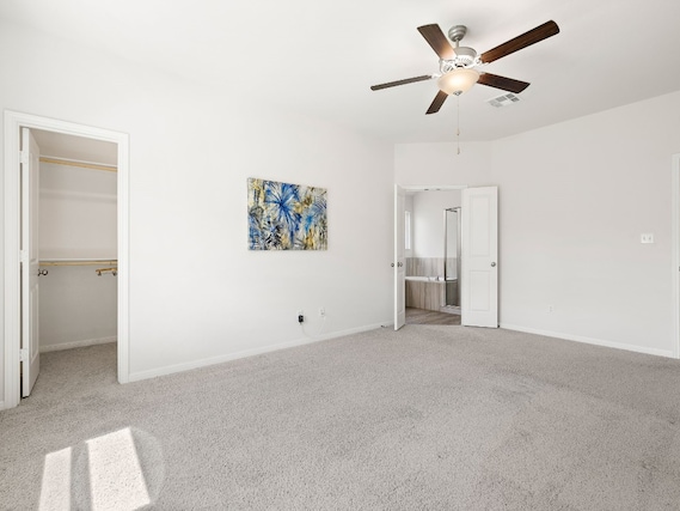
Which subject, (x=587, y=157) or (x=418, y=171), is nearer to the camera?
(x=587, y=157)

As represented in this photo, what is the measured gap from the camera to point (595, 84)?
3322 mm

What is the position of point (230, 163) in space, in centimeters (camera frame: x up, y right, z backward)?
(93, -112, -351)

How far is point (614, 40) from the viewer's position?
262 centimetres

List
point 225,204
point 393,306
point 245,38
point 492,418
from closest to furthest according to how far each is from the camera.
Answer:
point 492,418 → point 245,38 → point 225,204 → point 393,306

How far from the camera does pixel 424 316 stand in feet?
19.4

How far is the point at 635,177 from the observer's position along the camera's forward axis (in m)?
3.82

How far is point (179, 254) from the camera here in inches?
126

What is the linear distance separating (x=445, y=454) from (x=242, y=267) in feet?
8.39

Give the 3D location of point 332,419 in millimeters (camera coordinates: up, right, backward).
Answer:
(-1079, -46, -2262)

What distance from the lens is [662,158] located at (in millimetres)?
3645

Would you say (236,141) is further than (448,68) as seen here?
Yes

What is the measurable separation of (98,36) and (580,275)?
543 cm

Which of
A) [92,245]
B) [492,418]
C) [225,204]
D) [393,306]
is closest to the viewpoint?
[492,418]

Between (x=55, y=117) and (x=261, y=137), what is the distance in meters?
1.73

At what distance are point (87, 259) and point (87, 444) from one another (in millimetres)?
2792

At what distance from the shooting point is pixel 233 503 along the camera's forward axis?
151 centimetres

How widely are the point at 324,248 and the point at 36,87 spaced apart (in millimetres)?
2909

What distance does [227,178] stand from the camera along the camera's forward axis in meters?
3.49

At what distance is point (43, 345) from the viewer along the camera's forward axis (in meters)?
3.82

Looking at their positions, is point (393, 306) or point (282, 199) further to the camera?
point (393, 306)

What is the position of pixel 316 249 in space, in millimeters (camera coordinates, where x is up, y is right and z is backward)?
(72, -289, -4195)

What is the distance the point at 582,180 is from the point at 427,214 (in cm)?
380
